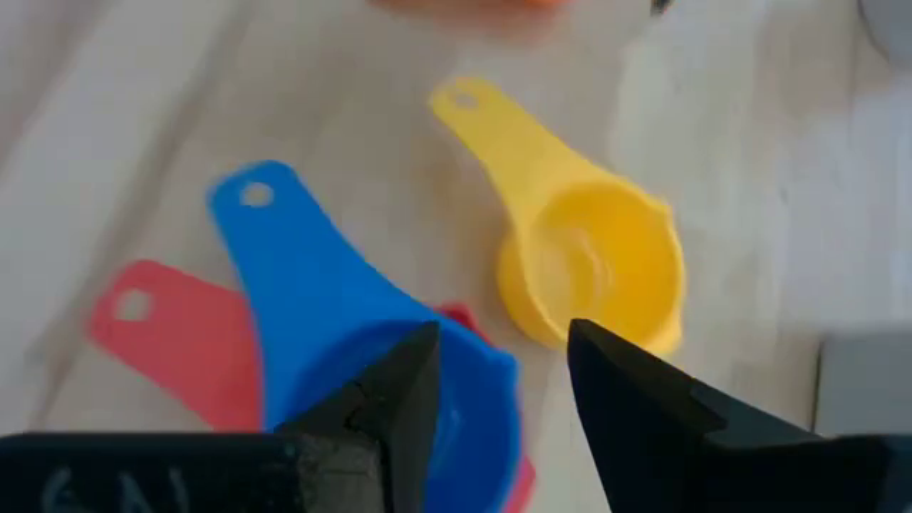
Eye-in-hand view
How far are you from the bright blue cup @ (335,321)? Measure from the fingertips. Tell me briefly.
approx 5.4 cm

